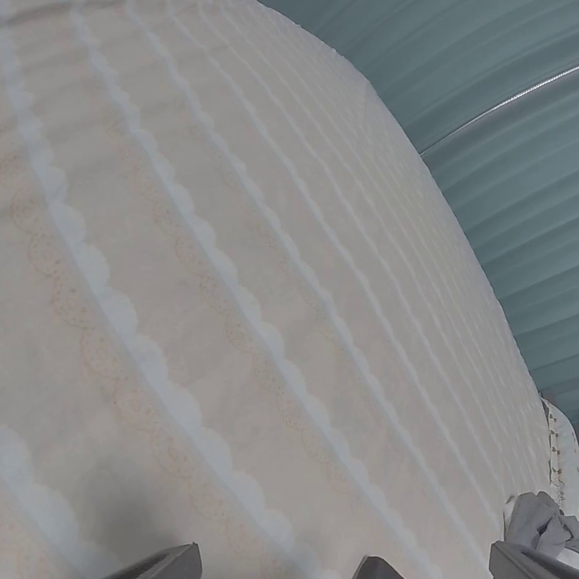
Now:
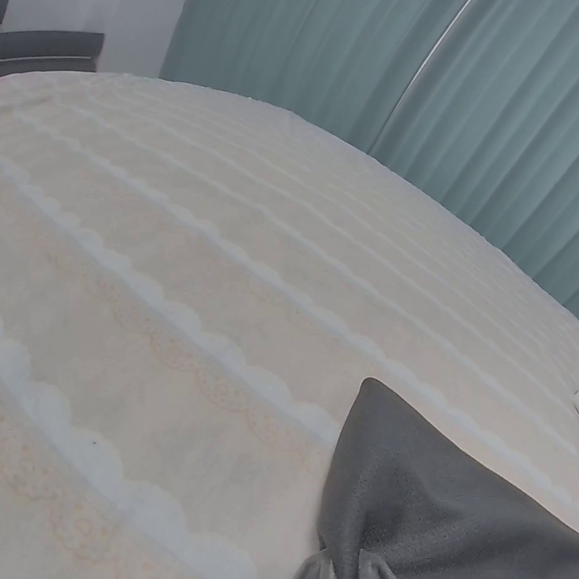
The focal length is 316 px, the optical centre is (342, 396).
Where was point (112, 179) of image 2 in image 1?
[177, 217]
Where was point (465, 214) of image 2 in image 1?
[485, 250]
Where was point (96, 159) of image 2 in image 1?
[159, 162]
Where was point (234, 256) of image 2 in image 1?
[296, 390]
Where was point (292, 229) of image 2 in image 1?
[348, 332]
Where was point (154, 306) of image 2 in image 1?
[227, 480]
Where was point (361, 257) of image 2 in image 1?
[395, 369]
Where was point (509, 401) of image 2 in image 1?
[457, 529]
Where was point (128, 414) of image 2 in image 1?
out of view
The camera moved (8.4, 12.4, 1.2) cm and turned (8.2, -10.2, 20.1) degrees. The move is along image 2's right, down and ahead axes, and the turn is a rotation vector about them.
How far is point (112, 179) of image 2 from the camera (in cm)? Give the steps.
Match in image 1: (177, 217)
Lens distortion: too large to triangulate
Estimated depth ≈ 18.6 cm
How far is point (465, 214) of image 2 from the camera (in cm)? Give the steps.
Match in image 1: (485, 250)
Lens distortion: too large to triangulate
Estimated depth ≈ 129.1 cm
